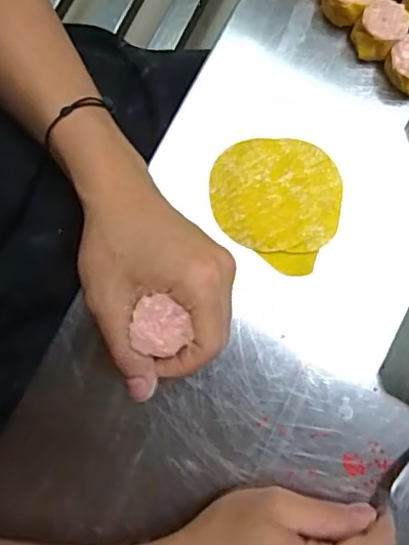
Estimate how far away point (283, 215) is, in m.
0.412
